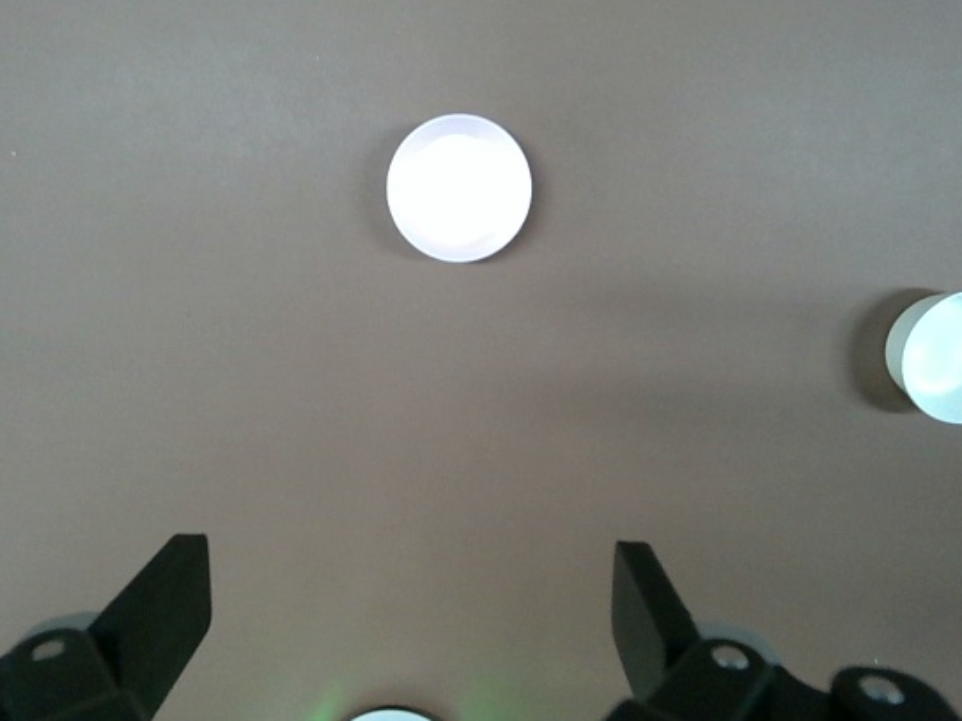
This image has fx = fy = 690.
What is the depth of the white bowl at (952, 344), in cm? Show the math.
Actual size ~ 11.1 cm
Edge pixels: (951, 294), (951, 422)
Size in pixels = 422 - 294 = 128 px
Distance from the camera = focal length * actual size / size in pixels = 690 * 11.1 / 128 = 59.8 cm
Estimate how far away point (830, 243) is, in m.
0.609
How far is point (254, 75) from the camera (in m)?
0.592
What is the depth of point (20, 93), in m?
0.596
